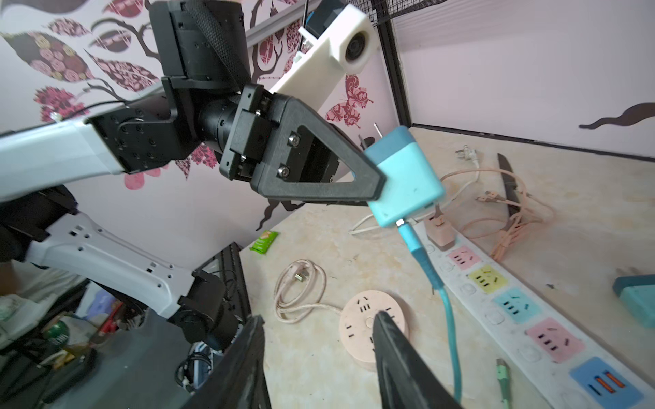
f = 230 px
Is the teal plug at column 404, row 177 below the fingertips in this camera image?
no
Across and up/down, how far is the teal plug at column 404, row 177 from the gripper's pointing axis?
right 4.6 cm; up 4.0 cm
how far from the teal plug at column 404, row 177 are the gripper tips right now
8.3 cm
